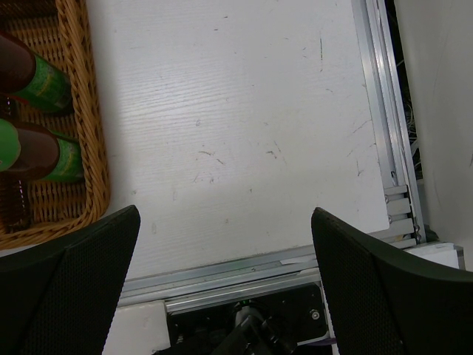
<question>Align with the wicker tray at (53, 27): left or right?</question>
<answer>Looks like left.</answer>
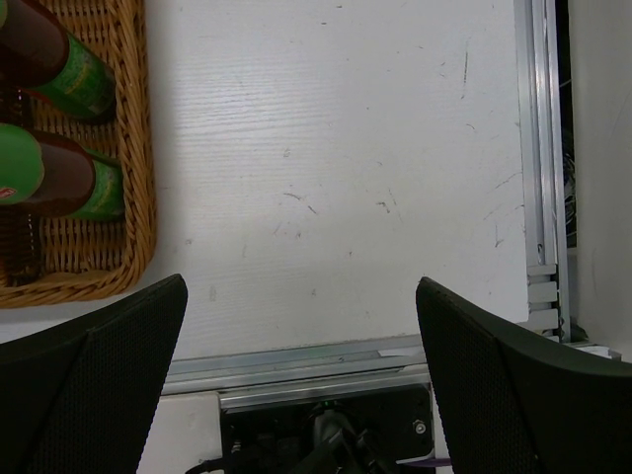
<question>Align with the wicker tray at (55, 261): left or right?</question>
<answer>Looks like left.</answer>
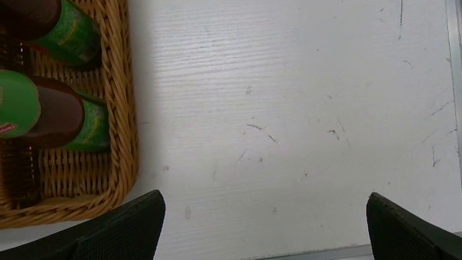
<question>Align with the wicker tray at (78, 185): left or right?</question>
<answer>Looks like left.</answer>
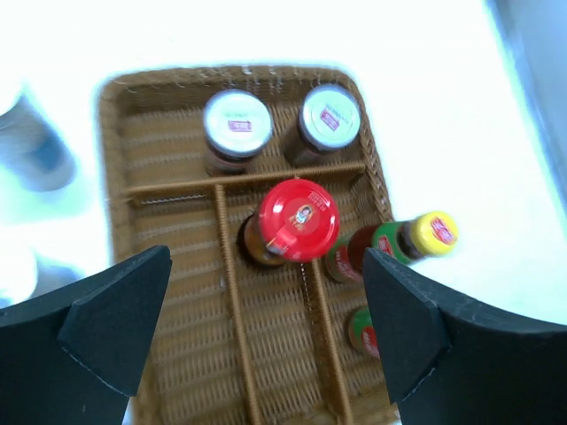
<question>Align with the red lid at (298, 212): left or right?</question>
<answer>Looks like right.</answer>
